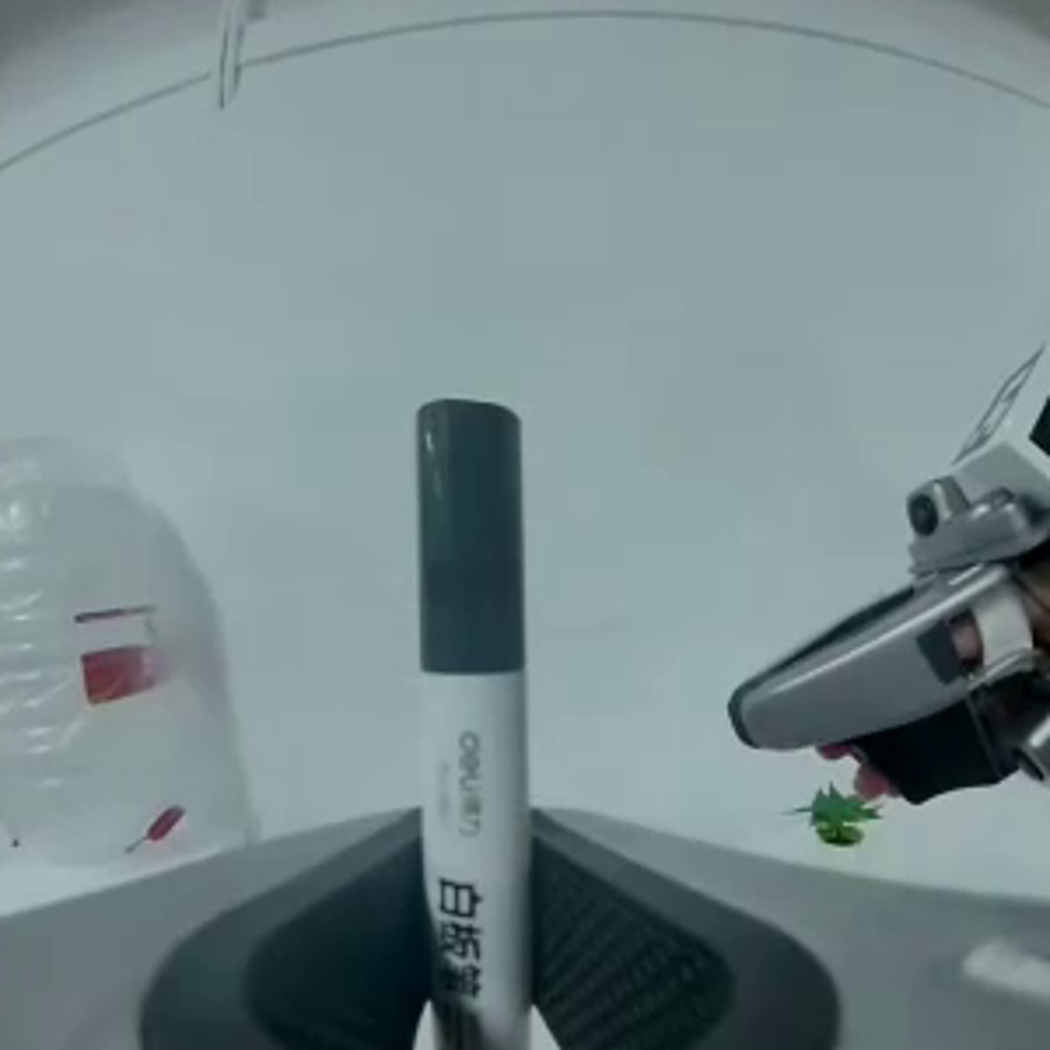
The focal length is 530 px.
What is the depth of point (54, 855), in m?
0.46
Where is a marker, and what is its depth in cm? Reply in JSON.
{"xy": [477, 845], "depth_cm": 7.8}
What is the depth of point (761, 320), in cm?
67.6
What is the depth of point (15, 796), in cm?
44.0
